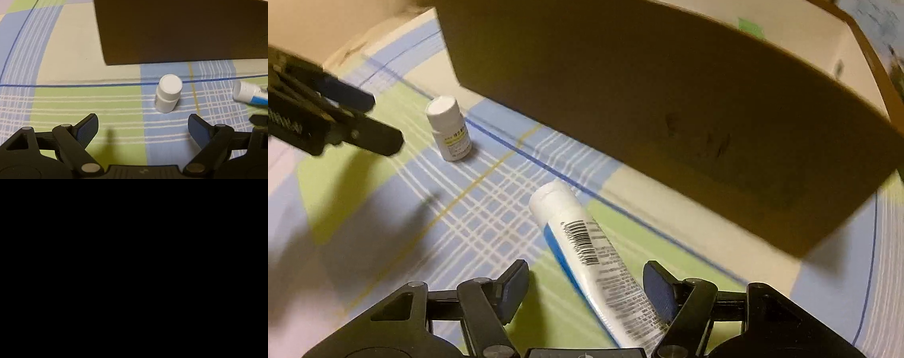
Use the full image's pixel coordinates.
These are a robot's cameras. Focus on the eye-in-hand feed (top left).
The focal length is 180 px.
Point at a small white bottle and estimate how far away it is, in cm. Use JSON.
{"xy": [168, 95], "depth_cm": 18.2}
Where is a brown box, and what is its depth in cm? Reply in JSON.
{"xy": [196, 29], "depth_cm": 19.4}
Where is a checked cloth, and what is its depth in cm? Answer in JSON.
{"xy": [57, 55], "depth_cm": 24.5}
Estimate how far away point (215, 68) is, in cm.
25.2
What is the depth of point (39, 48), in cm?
24.8
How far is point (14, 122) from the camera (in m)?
0.185
